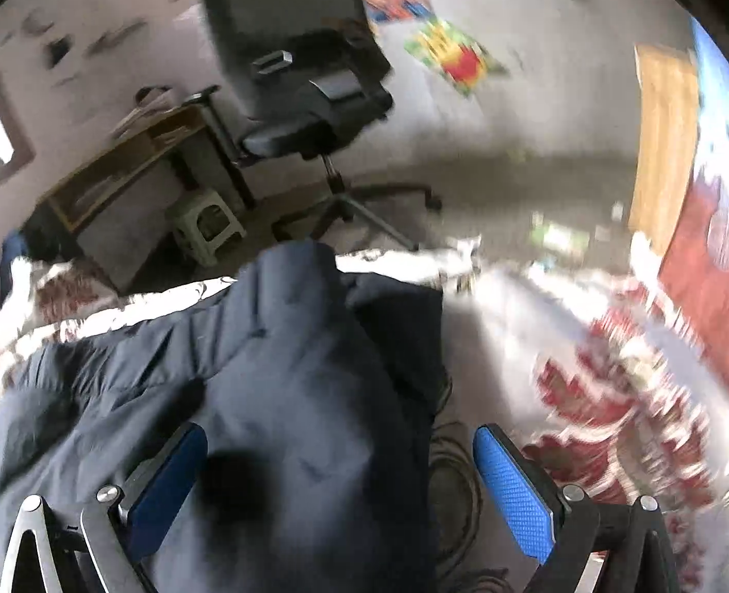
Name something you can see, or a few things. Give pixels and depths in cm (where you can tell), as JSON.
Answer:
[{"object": "garment", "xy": [264, 389]}, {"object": "small stool", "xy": [204, 226], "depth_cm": 127.0}, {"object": "wooden desk", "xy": [135, 151], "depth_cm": 84.2}, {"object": "wooden board", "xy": [663, 146]}, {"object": "bedspread", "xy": [604, 399], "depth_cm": 11.5}]

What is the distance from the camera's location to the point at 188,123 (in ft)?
3.72

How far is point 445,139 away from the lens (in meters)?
1.43

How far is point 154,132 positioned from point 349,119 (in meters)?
0.86

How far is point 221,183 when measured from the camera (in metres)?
1.60

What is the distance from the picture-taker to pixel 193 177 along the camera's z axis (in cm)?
156.7

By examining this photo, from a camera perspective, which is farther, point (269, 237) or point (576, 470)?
point (269, 237)

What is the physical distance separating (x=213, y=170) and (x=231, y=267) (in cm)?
73.1

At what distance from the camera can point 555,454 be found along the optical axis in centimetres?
10.9

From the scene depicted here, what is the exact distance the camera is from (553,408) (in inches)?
4.89

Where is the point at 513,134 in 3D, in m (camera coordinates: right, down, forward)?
(0.771, -0.850, 1.349)

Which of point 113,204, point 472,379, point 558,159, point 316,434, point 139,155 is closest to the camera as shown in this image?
point 316,434

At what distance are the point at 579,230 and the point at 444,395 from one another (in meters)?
1.10

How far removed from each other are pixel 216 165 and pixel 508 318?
1792mm

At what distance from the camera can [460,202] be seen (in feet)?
3.88

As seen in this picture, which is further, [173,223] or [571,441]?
[173,223]

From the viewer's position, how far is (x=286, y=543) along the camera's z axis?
0.235 feet

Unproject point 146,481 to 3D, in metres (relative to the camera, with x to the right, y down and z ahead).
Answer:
(-0.059, 0.049, 0.060)
